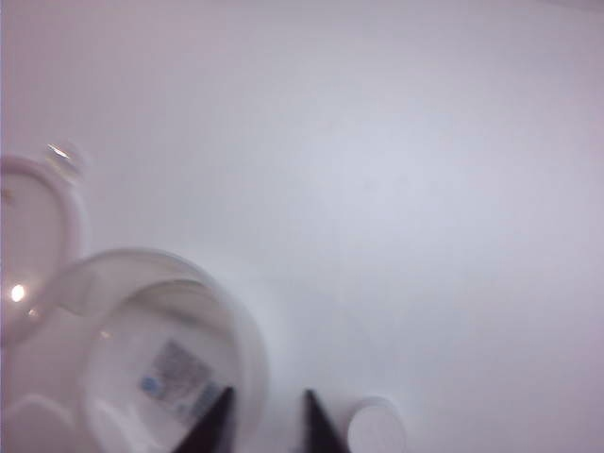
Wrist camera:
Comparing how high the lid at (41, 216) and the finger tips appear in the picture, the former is higher.
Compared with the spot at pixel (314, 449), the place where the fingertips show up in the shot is higher.
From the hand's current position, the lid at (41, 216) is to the left.
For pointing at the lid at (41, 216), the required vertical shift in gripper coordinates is down.
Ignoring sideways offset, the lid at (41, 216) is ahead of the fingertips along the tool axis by 24.6 centimeters.
